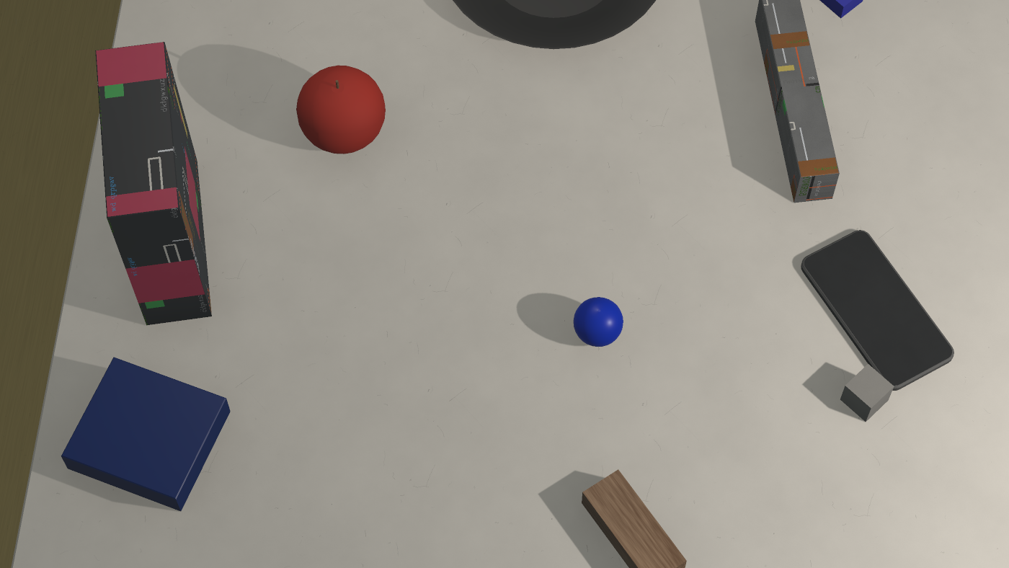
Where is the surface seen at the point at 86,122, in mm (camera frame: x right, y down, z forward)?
(-585, -227, 2798)

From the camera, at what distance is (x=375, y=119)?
1.773 metres

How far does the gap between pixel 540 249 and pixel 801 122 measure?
0.845ft

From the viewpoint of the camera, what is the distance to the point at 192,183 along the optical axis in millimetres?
1730

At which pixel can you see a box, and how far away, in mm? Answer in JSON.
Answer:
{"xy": [146, 433], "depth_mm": 1659}

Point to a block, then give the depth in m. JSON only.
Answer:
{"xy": [866, 393], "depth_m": 1.674}

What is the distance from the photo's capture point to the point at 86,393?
1708 millimetres

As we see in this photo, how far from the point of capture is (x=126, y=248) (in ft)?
5.292

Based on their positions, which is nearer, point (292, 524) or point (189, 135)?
point (292, 524)

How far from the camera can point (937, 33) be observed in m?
1.874

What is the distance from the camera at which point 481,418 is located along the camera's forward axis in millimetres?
1696

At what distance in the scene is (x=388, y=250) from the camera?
177.0 centimetres

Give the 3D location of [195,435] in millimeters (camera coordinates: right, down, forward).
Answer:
(-256, 126, 1658)

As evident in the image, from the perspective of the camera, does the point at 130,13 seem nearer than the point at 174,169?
No

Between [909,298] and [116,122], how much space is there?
0.692m

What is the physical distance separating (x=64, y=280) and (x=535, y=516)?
47.82 inches

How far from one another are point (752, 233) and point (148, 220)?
21.26 inches

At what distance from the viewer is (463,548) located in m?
1.643

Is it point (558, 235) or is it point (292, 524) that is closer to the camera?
point (292, 524)
